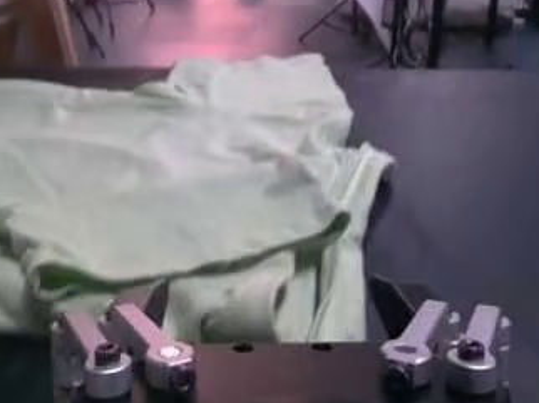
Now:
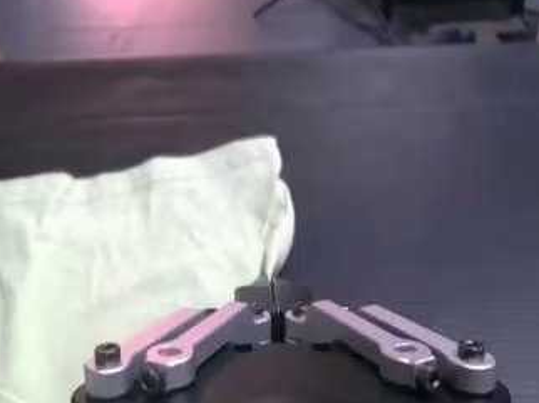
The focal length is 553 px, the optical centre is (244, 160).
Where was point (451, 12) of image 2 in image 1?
hidden
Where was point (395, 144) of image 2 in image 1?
[394, 114]
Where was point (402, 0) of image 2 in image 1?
hidden
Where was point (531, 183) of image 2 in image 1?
[473, 133]
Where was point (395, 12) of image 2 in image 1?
hidden
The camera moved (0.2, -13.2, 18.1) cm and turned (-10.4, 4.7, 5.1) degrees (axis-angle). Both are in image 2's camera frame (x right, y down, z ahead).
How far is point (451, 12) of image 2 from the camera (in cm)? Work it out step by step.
Match in image 1: hidden, so can't triangulate
Depth: about 219.6 cm
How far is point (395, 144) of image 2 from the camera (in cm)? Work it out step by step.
Match in image 1: (394, 114)
Lens distortion: small
Without the rotation = (394, 114) rotated by (10.4, -4.7, -5.1) degrees = (341, 1)
Disparity in y = 1 - 144 = -143 px
Pixels from centre = 1 - 160 = -159 px
Depth = (focal length * move down - pixels from centre * move ahead) / disparity = (553 * (-13.2) - (-159) * 18.1) / (-143) = (-7299.6 - (-2877.9)) / (-143) = -4421.7 / (-143) = 30.9 cm
